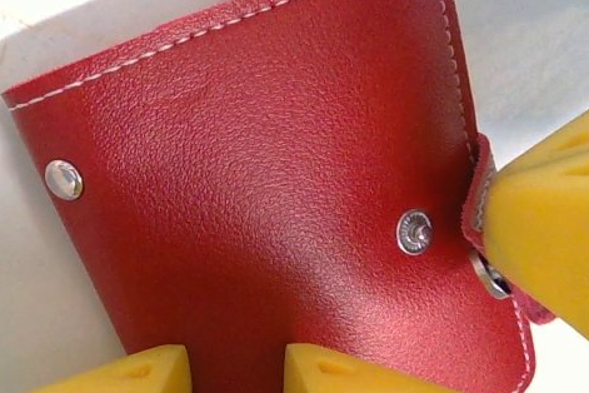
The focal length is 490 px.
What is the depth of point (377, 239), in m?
0.094
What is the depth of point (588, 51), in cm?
14.7
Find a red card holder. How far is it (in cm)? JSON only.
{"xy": [254, 143], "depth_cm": 8.4}
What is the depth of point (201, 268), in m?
0.085
